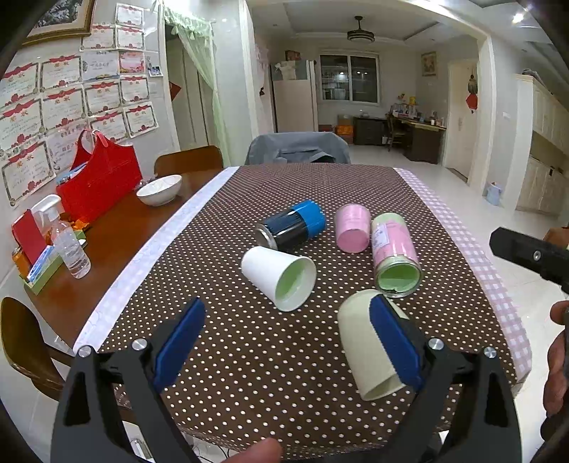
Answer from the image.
Tell me whether the spot at pixel x=160, y=125 is closer to the camera than the spot at pixel x=257, y=282.
(A) No
(B) Yes

(A)

Tell me whether the spot at pixel x=166, y=113 is closer to the camera than the spot at pixel x=117, y=223.
(A) No
(B) Yes

(A)

Tell me whether the spot at pixel x=271, y=422 is closer to the camera than the spot at pixel x=163, y=92.
(A) Yes
(B) No

(A)

Depth estimate for the spot at pixel x=226, y=275, please.
(A) 3.9 inches
(B) 13.7 inches
(C) 5.9 inches
(D) 9.0 inches

(B)

distance the spot at pixel x=166, y=113 and the spot at pixel x=160, y=125
(A) 17.8 inches
(B) 9.6 inches
(C) 5.2 inches

(C)

